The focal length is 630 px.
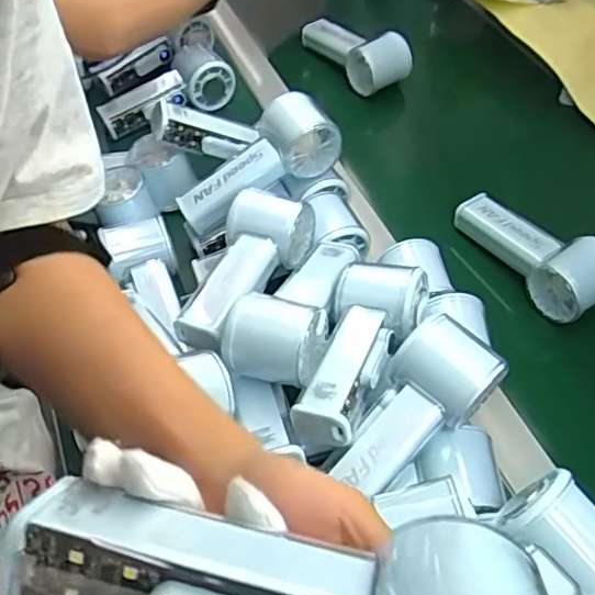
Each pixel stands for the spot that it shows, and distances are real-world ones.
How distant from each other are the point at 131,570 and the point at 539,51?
2.369ft

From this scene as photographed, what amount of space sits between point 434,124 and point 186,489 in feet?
2.612

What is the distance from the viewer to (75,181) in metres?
0.326

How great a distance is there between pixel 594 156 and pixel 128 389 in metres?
0.633

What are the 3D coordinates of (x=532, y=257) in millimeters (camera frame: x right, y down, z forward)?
(201, -33, 545)

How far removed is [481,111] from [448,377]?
537 millimetres

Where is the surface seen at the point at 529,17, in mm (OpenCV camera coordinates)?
(264, -318, 738)

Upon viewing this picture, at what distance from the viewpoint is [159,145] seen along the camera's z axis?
600mm

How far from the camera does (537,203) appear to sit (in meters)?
0.757

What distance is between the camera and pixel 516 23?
746 millimetres

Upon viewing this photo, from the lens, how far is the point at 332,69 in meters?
0.814

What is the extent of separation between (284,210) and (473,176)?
411 millimetres

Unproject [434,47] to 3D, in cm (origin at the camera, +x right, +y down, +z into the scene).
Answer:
(19.4, -35.3, 91.6)

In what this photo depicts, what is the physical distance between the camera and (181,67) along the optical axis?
0.740 metres

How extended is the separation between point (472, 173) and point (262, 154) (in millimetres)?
377

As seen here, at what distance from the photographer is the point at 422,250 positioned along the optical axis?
534 millimetres

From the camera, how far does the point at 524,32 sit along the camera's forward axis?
0.738m

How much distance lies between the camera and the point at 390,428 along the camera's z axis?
1.370 ft
